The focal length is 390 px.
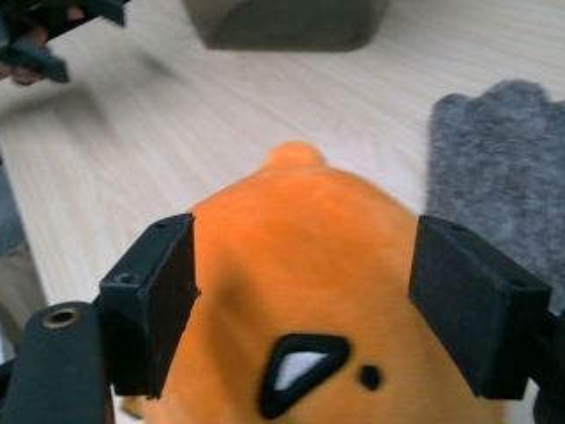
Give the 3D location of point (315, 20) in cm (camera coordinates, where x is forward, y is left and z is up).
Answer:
(36.1, -3.1, 18.0)

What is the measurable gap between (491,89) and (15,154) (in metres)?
0.425

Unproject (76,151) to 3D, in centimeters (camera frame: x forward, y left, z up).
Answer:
(35.7, 19.6, 5.8)

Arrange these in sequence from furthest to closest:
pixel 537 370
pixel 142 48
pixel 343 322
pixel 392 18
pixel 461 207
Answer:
pixel 142 48
pixel 392 18
pixel 461 207
pixel 343 322
pixel 537 370

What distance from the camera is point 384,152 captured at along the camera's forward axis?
0.282 meters

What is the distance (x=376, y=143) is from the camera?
288mm

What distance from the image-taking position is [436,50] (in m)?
0.349

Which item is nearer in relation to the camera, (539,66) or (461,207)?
(461,207)

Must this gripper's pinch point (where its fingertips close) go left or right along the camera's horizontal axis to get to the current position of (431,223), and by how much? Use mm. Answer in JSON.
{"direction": "right", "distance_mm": 32}

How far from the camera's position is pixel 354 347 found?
0.146 metres

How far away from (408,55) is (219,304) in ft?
0.982

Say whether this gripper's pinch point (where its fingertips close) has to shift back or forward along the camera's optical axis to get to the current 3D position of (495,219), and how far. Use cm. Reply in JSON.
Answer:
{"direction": "forward", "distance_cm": 9.2}

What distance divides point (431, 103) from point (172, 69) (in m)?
0.277

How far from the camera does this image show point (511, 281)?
0.069 meters

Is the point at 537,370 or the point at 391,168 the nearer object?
the point at 537,370

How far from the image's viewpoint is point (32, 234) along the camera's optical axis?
0.296m

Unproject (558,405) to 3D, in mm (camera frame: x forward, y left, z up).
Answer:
(62, -44, -31)

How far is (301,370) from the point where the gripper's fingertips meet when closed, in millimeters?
58

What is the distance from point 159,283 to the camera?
0.242 ft

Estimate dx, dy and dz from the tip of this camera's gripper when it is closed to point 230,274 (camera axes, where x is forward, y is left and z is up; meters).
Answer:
(0.053, 0.027, -0.021)

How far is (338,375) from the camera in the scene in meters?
0.140

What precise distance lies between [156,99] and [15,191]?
158 mm

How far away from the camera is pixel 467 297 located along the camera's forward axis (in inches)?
3.06

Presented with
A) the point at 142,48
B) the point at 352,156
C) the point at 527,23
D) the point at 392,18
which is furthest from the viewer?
the point at 142,48

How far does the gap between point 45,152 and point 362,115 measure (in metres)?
0.303

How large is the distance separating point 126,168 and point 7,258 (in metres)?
0.200
